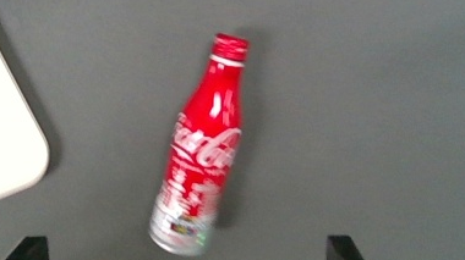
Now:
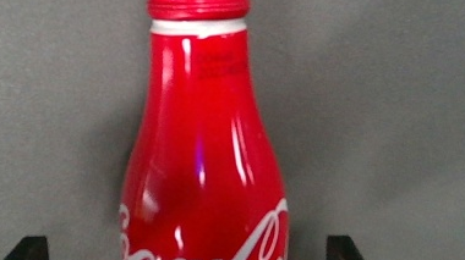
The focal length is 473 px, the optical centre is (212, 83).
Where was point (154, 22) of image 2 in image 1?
[211, 55]
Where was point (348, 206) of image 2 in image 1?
[266, 149]
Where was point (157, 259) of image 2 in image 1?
[188, 131]
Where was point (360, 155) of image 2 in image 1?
[276, 129]
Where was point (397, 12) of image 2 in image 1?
[303, 77]
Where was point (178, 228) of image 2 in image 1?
[202, 124]
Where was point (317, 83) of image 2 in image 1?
[266, 95]
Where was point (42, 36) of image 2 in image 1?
[168, 49]
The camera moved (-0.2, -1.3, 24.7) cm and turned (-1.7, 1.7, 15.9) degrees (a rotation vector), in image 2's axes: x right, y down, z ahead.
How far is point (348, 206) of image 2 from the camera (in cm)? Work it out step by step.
In image 1: (266, 149)
Lens distortion: small
With the camera's turn undone = (266, 149) rotated by (1.7, -1.7, -15.9) degrees = (266, 119)
Disparity in y = 119 − 206 = -87 px
Pixels from centre = 119 − 83 = 36 px
Depth = (focal length × move down − pixels from centre × move ahead) ÷ disparity = (473 × (-1.3) − 36 × 24.7) ÷ (-87) = (-614.9 − 889.2) ÷ (-87) = -1504.1 ÷ (-87) = 17.3 cm
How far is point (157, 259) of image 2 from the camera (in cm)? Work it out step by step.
In image 1: (188, 131)
Lens distortion: small
With the camera's turn undone = (188, 131) rotated by (1.7, -1.7, -15.9) degrees = (186, 124)
Disparity in y = 124 − 259 = -135 px
Pixels from centre = 124 − 83 = 41 px
Depth = (focal length × move down − pixels from centre × move ahead) ÷ disparity = (473 × (-1.3) − 41 × 24.7) ÷ (-135) = (-614.9 − 1012.7) ÷ (-135) = -1627.6 ÷ (-135) = 12.1 cm
